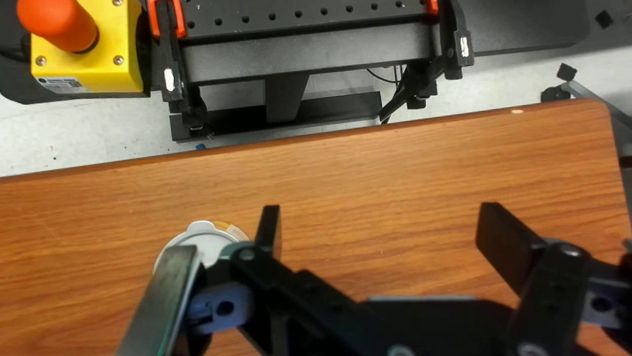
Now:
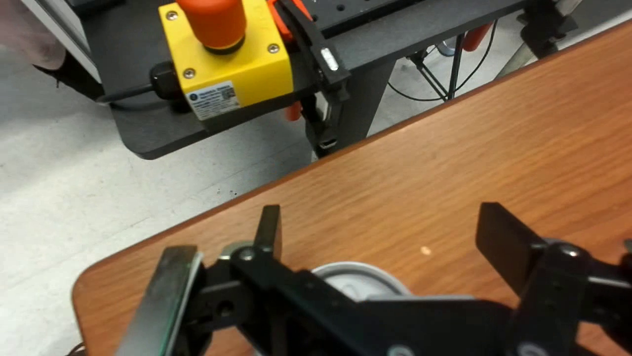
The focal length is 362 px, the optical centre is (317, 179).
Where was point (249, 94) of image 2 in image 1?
[97, 87]
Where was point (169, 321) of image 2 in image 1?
on the gripper
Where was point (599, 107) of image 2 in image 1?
[371, 182]
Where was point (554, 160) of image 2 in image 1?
[316, 212]
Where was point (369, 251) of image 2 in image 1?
[149, 239]
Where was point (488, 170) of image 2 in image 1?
[262, 206]
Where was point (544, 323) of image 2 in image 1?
on the gripper
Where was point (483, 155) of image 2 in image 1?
[264, 193]
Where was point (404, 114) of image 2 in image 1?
[364, 83]
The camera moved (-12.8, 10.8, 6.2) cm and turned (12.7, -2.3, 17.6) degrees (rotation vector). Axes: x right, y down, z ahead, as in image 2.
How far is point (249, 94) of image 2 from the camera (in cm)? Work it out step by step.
In image 1: (97, 87)
Lens distortion: small
Without the rotation = (97, 87) rotated by (-12.7, 2.3, -17.6) degrees = (114, 235)
Parallax in y = 235 - 94 = 141 px
Pixels from centre = 235 - 179 = 56 px
Depth = (focal length * move down - pixels from centre * move ahead) / parallax = (362 * 10.8 - 56 * 6.2) / 141 = (3909.6 - 347.2) / 141 = 3562.4 / 141 = 25.3 cm
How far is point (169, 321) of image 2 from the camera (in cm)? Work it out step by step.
In image 1: it moves with the camera, so can't triangulate
Depth ≈ 8.6 cm
